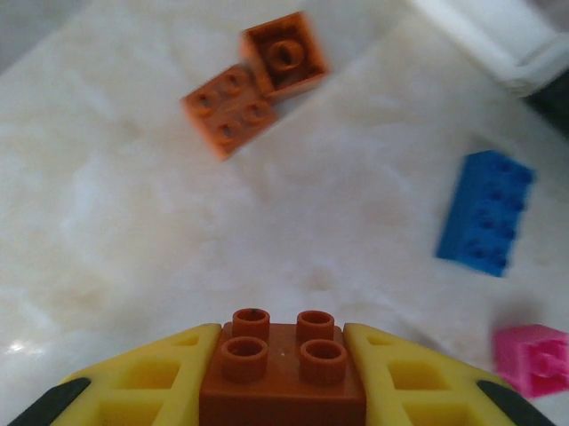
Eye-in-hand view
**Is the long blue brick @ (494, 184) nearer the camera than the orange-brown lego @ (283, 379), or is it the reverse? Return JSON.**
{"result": "orange-brown lego"}

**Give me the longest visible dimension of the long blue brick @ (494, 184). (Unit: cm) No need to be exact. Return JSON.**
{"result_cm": 6}

